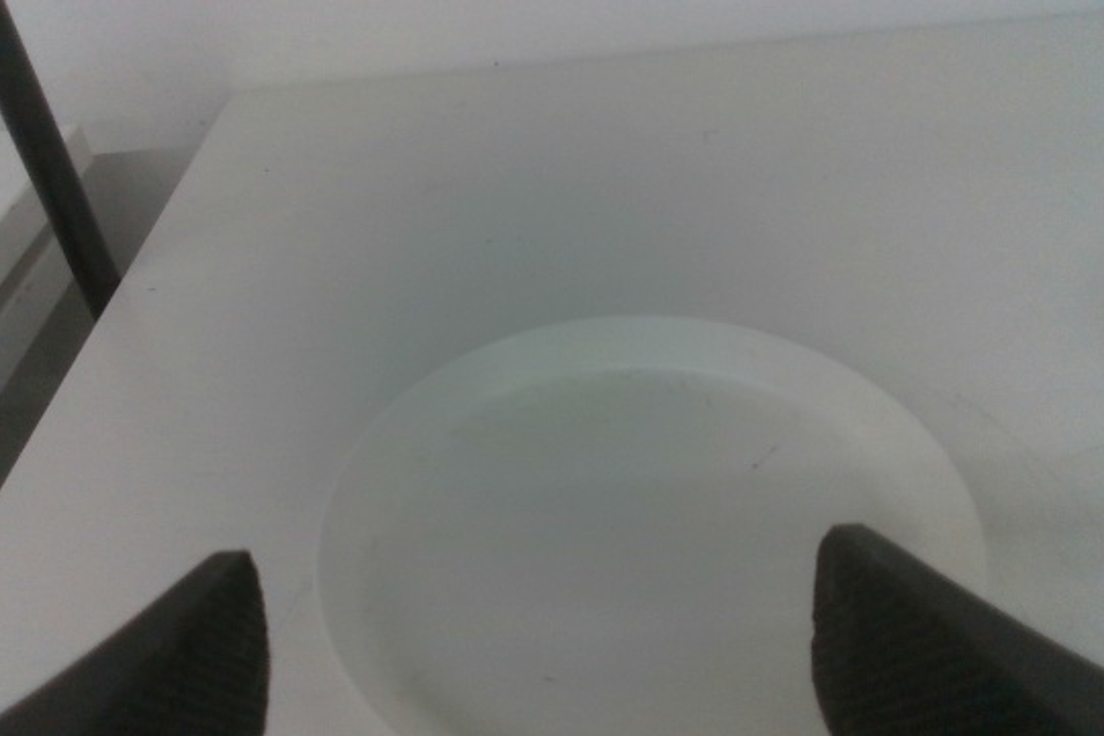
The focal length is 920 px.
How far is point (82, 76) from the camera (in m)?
0.623
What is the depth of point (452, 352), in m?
0.370
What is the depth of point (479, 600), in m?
0.265
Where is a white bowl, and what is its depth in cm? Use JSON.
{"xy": [649, 534], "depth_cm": 27.8}
